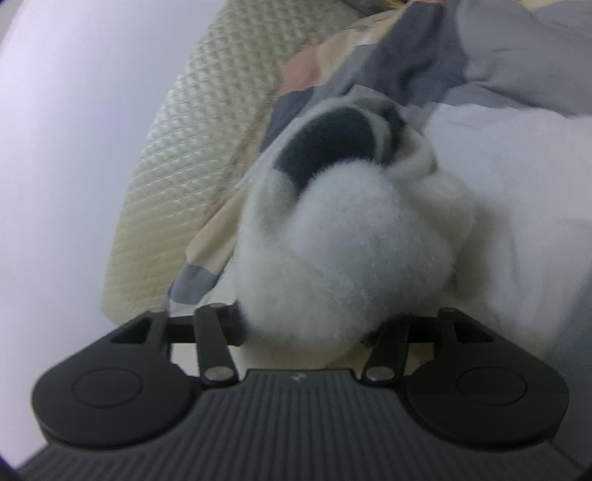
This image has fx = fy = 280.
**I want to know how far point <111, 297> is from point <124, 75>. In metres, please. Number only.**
1.050

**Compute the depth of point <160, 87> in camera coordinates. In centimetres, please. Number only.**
89.1

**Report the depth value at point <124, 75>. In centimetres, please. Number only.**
84.6

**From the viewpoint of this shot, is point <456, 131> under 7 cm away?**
no

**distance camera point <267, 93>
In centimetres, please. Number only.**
85.7

